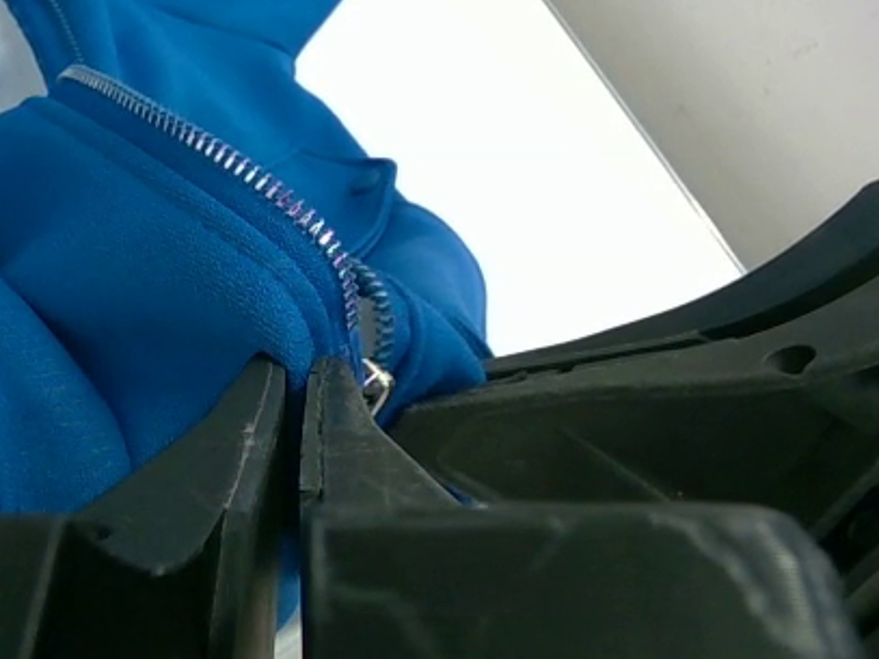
| distance from fingertips to the teeth at (227, 165) (centimetres) | 3.9 |
